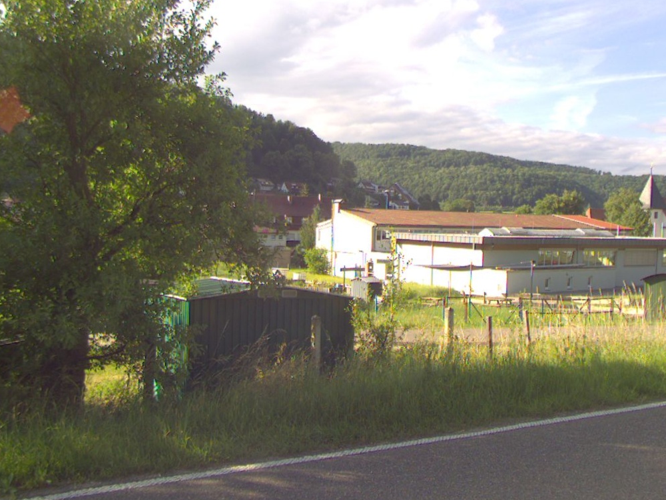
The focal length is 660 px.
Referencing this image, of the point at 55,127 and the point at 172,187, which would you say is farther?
the point at 172,187

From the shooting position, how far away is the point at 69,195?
21.3 ft

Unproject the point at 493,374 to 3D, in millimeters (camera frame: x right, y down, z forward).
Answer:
(1670, 1248, 6936)

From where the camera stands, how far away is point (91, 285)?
18.1ft

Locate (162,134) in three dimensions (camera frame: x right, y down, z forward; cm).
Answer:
(-185, -120, 702)

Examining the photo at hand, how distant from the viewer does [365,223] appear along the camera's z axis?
74.2m

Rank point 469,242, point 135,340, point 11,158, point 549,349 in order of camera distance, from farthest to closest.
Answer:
point 469,242 → point 549,349 → point 135,340 → point 11,158

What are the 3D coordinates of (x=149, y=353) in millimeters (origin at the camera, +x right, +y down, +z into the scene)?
(-1677, 904, 5901)

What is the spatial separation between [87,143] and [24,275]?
1.53m

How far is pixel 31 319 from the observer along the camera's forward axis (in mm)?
5154

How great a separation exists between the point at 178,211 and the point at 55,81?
1.66m

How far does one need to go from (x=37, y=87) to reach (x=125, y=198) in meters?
2.18

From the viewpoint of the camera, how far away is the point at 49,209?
5.80 meters

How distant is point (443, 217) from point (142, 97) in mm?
74608

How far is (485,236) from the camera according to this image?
189 ft

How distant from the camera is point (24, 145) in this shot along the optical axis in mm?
6177

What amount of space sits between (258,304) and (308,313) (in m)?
0.83

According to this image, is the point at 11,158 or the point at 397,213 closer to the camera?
the point at 11,158

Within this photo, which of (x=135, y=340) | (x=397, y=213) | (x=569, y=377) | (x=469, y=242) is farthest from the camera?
(x=397, y=213)

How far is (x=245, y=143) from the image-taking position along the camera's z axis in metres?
7.30

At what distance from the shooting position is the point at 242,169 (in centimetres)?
789

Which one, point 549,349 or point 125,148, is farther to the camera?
point 549,349

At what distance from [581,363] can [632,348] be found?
232 cm
